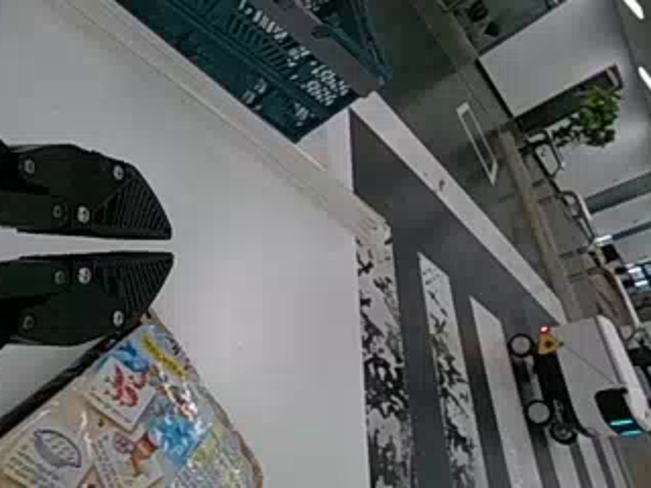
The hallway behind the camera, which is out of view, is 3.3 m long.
Q1. Report the depth value at the surface at (509, 198).
A1. Roughly 6.20 metres

Q2. Are the camera and the bag located at (143, 407) less than 0.5 metres apart?
A2. Yes

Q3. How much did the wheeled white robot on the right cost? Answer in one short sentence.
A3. The photo can't show what the robot cost.

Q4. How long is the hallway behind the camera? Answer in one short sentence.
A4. The hallway behind the camera is 3.3 m long.

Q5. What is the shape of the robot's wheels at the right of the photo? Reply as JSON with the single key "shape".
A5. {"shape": "round"}

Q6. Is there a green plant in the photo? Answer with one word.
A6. Yes

Q7. Tell me how far into the scene the surface at (607, 405) sits, measured from the camera.
A7. Roughly 2.74 metres

